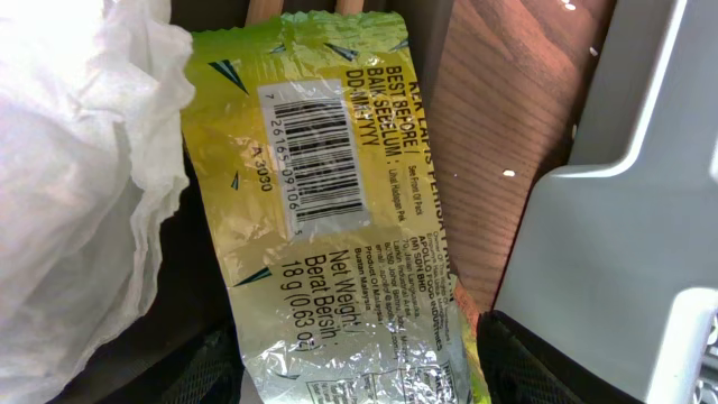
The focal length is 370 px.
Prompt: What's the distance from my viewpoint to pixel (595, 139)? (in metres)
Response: It's 0.161 metres away.

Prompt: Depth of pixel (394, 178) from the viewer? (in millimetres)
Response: Its depth is about 76 millimetres.

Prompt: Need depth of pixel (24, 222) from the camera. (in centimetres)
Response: It's roughly 5.2 centimetres from the lens.

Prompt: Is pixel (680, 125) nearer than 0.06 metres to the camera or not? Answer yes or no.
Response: No

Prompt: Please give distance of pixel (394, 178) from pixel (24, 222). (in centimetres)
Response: I get 6.1 centimetres.

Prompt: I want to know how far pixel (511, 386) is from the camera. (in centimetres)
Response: Roughly 8.0 centimetres.

